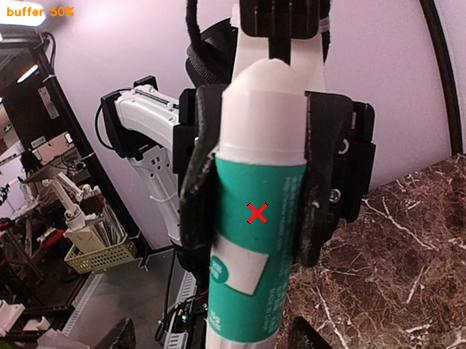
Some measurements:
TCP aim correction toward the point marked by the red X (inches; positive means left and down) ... -0.4, -2.2
